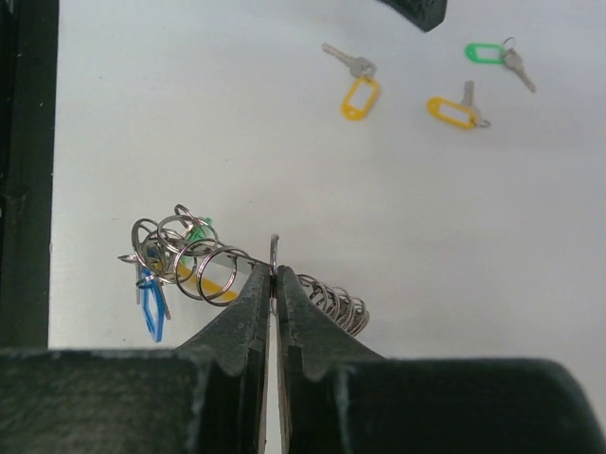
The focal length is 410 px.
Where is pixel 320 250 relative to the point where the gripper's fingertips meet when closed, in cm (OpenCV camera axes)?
(2.3, 0.0, 15.1)

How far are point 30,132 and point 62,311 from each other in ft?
0.448

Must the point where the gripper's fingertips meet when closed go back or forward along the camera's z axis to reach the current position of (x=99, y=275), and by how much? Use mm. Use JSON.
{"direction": "forward", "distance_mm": 105}

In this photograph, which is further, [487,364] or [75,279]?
[75,279]

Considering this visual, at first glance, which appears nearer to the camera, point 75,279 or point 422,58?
point 75,279

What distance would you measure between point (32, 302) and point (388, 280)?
24.1cm

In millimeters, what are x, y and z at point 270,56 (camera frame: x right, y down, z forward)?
(-29, -149, 353)

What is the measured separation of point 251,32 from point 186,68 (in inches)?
2.86

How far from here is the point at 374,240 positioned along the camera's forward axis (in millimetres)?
315

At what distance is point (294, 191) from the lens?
0.312 m

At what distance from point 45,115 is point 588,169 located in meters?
0.478

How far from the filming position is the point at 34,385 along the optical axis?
0.031 m

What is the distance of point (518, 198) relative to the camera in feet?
1.210

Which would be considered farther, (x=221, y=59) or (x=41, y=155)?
(x=221, y=59)

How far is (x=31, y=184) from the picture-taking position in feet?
0.879

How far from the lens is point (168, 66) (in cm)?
32.2

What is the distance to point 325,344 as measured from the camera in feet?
0.261

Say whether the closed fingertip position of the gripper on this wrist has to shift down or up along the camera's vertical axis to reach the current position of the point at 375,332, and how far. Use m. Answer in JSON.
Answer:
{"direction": "down", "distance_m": 0.057}

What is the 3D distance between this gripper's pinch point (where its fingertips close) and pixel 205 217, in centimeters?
15.0

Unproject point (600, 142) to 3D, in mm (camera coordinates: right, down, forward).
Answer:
(297, -85, 423)

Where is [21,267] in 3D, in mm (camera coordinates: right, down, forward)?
(-181, 26, 249)

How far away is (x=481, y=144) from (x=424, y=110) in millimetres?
61

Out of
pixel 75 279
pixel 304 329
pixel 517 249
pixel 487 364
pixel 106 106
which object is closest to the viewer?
pixel 487 364

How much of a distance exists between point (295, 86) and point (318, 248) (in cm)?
14.5

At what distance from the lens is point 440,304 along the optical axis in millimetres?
311

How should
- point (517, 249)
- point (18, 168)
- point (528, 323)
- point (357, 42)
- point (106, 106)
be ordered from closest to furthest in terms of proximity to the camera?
point (18, 168)
point (106, 106)
point (528, 323)
point (517, 249)
point (357, 42)

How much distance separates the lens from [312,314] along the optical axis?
0.320ft
